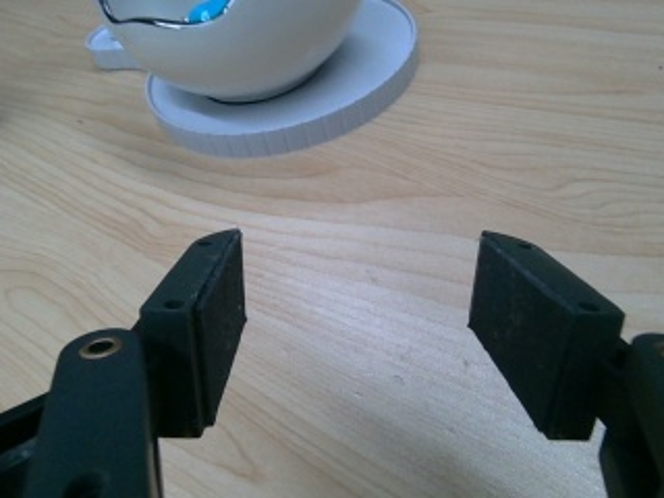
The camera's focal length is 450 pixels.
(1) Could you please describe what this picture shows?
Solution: The picture shows two black gripper fingers held open over a light wood-grain surface, with a white bowl containing something blue resting on a pale grey base behind them.
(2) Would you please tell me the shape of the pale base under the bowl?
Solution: The main part of the base is round and flat, like a disc.
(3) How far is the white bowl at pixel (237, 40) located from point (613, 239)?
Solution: ~17.0 cm
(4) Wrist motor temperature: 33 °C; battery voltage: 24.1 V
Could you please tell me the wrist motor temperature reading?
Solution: It is 33 °C.
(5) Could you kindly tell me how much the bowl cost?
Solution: I'm sorry, but I can't tell the bowl's price from a photo.
